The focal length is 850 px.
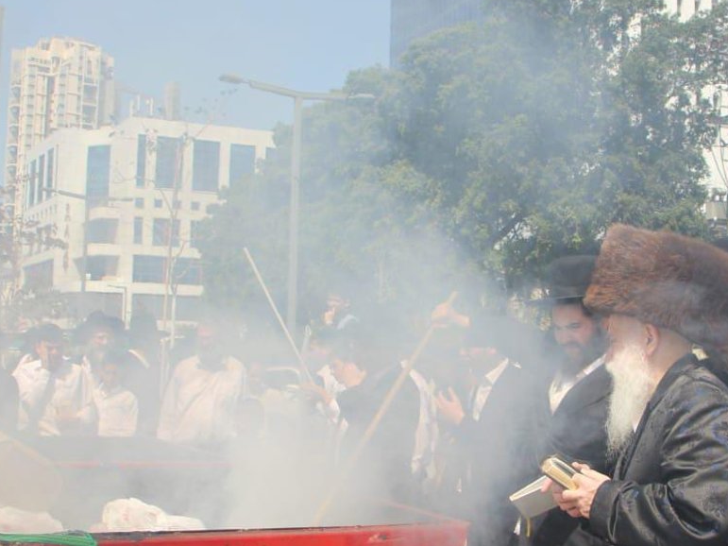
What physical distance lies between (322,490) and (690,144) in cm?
1626

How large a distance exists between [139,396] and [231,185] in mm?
7330

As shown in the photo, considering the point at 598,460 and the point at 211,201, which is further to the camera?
the point at 211,201

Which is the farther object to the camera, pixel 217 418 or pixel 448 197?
pixel 448 197

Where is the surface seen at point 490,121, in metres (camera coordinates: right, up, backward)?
(1.15, 1.37, -7.70)

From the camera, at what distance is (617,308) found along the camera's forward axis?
2.20 metres

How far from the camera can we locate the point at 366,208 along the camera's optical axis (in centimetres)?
881

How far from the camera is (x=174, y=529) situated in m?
2.84

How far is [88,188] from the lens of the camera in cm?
1900

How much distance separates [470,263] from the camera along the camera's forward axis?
564 cm

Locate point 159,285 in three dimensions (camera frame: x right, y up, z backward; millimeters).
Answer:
(-11979, -755, -49898)

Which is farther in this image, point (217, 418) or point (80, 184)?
point (80, 184)

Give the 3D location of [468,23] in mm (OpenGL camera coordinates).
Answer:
(867, 2061, -7048)

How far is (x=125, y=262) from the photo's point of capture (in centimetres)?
4217

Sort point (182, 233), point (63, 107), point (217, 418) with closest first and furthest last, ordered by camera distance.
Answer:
point (217, 418) → point (63, 107) → point (182, 233)

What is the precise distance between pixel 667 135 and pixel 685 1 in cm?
4701

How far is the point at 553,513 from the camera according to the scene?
2.71 m

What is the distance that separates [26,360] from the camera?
7738 millimetres

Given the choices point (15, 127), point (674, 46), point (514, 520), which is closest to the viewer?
point (514, 520)

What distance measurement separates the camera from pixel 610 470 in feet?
7.98

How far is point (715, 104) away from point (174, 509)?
68.0ft

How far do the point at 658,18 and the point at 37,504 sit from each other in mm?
15533

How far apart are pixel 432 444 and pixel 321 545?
2730 millimetres
